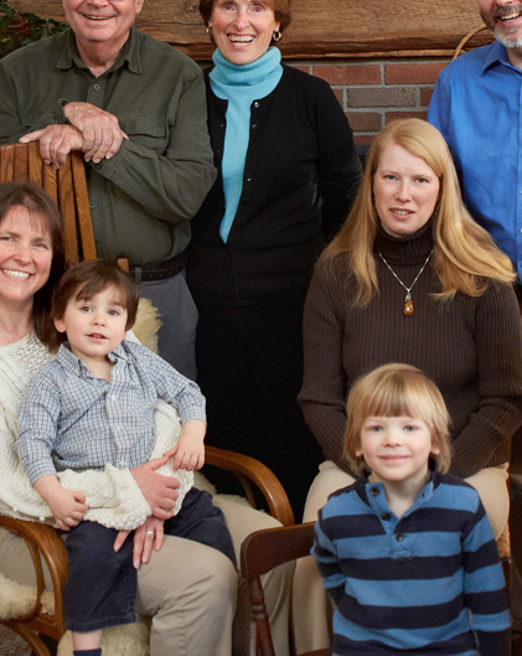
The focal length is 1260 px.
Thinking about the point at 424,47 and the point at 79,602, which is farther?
the point at 424,47

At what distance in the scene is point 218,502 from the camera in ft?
8.42

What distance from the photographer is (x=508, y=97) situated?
277cm

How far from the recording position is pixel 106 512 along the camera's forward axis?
7.38ft

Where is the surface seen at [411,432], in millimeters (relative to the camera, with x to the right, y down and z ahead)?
(240, 167, 2019)

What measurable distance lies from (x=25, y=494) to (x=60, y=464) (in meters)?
0.09

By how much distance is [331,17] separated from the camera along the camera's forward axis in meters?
3.76

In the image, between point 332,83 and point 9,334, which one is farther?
point 332,83

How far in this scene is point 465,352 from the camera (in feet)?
8.20

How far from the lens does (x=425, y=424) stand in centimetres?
203

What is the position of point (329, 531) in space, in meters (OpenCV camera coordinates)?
(0.11, 0.34, 2.09)

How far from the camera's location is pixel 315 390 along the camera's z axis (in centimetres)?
255

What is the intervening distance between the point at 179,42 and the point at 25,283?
1.65m

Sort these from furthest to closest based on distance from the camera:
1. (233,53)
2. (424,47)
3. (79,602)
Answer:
(424,47)
(233,53)
(79,602)

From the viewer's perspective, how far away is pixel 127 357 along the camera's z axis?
7.86ft

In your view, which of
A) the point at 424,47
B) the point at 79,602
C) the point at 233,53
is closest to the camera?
the point at 79,602

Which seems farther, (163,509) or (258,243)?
(258,243)

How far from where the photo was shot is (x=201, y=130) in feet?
9.05

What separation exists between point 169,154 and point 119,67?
0.74 ft

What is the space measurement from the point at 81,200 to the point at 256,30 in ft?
1.78

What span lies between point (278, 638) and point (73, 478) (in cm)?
52

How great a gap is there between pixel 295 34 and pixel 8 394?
184 centimetres

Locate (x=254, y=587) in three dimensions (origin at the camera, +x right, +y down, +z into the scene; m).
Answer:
(-0.01, 0.44, 2.12)
